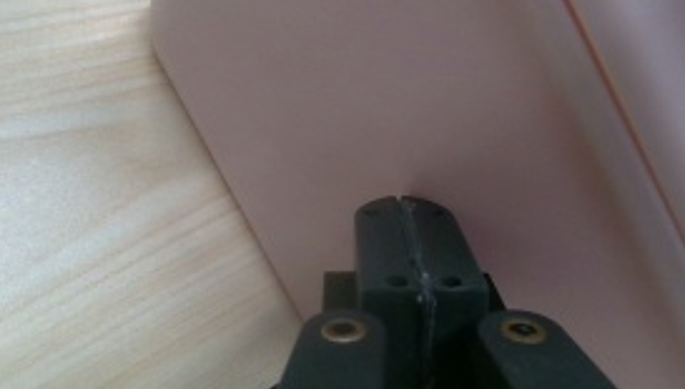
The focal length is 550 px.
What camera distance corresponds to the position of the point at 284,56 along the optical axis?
11.4cm

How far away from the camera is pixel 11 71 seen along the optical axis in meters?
0.15

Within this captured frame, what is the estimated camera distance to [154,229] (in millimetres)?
161

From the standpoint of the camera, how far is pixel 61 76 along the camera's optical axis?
15.8 cm

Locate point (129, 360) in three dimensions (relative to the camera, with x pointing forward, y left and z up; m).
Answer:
(0.149, 0.059, -0.046)

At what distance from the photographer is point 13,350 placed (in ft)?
0.45

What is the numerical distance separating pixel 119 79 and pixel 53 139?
0.03m

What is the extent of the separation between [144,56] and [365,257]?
121 mm

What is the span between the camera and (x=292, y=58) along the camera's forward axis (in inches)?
4.41

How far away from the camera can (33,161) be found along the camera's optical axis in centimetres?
14.9

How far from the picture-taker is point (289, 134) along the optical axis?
132mm

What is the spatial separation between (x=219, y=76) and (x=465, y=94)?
88 millimetres

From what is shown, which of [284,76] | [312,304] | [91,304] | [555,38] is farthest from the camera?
[312,304]

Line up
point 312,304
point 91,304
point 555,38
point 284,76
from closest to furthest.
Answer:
point 555,38 → point 284,76 → point 91,304 → point 312,304

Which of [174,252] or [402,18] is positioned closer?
[402,18]

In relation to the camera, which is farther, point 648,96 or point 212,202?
point 212,202

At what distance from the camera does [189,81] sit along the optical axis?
164 mm

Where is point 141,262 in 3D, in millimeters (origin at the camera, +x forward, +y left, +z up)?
(157, 58, -20)

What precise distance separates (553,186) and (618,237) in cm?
1.1

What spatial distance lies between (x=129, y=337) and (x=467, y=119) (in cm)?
11.5

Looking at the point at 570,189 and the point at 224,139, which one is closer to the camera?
the point at 570,189

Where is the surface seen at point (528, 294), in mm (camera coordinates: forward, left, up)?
(94, -32, -17)

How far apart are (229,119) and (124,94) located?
0.04 meters
